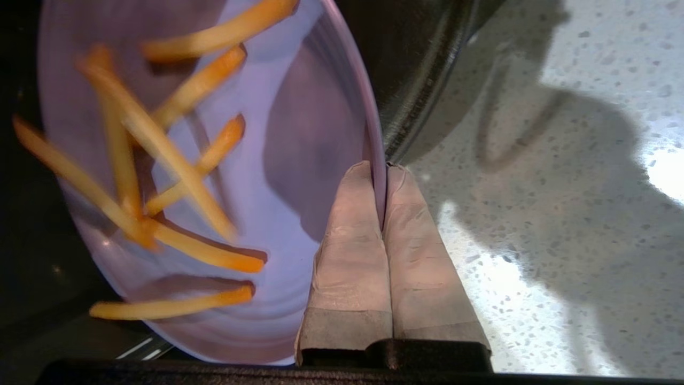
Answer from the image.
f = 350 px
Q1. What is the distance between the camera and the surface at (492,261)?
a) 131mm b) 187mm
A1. b) 187mm

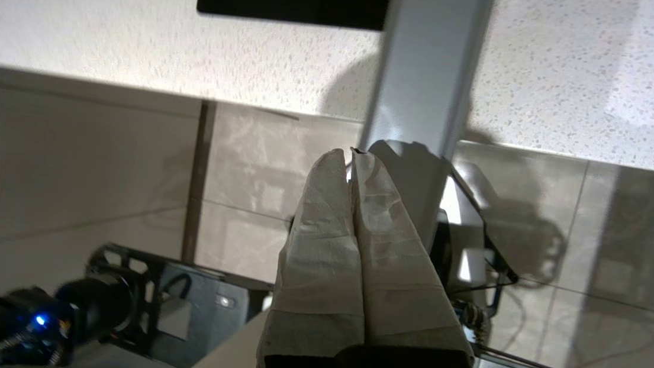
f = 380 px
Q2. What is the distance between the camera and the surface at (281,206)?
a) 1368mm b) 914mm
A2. a) 1368mm

